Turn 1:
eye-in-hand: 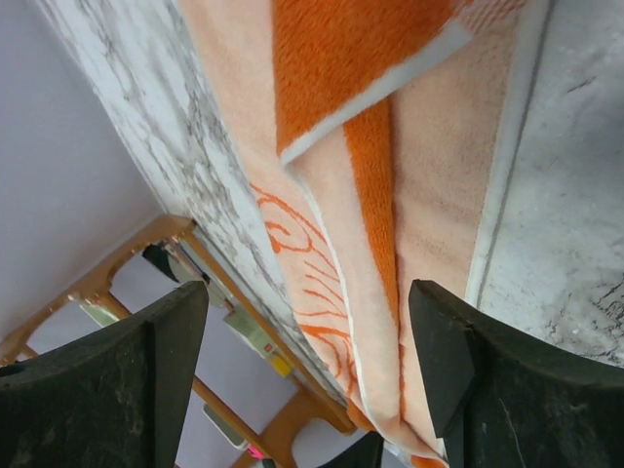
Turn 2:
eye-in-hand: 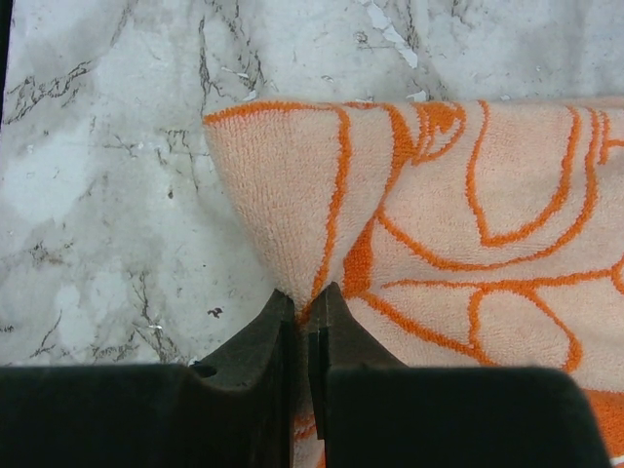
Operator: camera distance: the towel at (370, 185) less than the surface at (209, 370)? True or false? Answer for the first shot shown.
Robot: true
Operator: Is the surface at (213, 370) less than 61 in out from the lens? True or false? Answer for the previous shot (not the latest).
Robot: true
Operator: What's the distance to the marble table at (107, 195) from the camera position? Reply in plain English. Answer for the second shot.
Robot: The depth is 7.0 in.
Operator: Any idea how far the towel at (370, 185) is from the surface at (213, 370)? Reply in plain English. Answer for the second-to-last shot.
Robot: Roughly 27.6 in in a straight line.
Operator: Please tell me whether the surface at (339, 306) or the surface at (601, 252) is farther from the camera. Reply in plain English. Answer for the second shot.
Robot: It's the surface at (601, 252).
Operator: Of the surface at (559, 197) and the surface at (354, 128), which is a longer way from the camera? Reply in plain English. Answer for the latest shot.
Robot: The surface at (559, 197), I'd say.
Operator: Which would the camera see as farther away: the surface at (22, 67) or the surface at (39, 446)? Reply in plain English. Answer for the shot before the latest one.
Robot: The surface at (22, 67) lies farther out.
